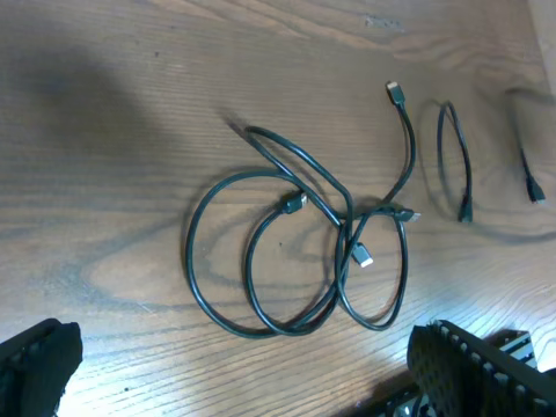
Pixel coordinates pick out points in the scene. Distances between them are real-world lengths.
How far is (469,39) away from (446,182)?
277mm

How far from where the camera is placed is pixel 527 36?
2.543 feet

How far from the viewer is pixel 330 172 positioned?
0.399m

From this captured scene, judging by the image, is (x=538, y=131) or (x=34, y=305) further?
(x=538, y=131)

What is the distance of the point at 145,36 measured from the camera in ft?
0.993

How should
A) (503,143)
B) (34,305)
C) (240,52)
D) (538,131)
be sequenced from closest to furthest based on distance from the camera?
1. (34,305)
2. (240,52)
3. (503,143)
4. (538,131)

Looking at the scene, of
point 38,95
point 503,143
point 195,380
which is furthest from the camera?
point 503,143

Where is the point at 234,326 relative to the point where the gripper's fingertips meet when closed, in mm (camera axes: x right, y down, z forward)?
(-27, 62, 210)

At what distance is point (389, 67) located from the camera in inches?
19.31

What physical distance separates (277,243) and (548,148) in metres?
0.648

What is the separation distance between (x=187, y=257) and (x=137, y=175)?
0.242 feet

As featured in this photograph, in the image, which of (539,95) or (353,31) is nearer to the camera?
(353,31)

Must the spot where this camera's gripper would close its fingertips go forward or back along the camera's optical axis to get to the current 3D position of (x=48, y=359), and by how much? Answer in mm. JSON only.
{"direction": "back", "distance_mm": 19}

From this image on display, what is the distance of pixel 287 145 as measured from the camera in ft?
1.179

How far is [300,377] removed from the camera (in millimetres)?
333

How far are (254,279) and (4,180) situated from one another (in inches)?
7.85

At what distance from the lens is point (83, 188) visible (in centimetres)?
25.6

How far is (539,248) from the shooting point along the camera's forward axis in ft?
2.097

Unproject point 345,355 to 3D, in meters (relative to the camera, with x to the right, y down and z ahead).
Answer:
(0.064, 0.141, 0.367)

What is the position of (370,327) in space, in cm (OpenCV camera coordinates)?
(9.2, 12.0, 38.7)

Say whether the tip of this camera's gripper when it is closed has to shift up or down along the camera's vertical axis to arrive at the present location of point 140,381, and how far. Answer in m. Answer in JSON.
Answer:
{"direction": "down", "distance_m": 0.088}

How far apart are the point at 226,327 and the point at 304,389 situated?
98 mm

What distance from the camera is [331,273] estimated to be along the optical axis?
1.233 feet

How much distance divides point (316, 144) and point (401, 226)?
0.142m

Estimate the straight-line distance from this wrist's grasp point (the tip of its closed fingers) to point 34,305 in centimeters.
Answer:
20.0

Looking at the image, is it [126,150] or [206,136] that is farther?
[206,136]

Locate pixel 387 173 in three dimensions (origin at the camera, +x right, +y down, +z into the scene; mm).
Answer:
(127, -41, 451)
